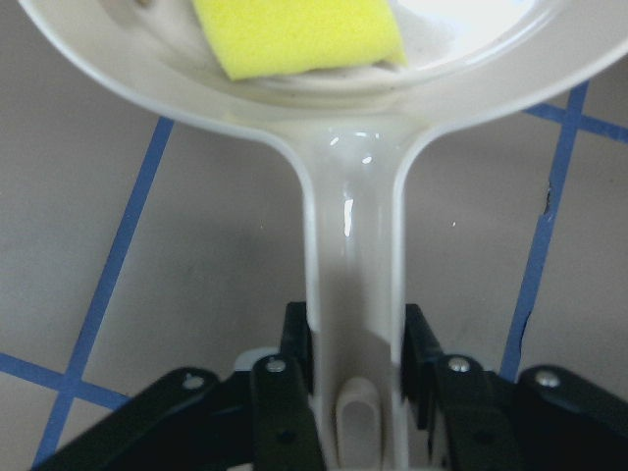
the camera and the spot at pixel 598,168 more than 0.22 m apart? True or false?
True
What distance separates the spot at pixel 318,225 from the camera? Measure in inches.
It's about 5.7 in away.
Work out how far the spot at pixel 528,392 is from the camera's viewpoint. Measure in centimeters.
Roughly 10.0 cm.
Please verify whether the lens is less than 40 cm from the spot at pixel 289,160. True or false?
True
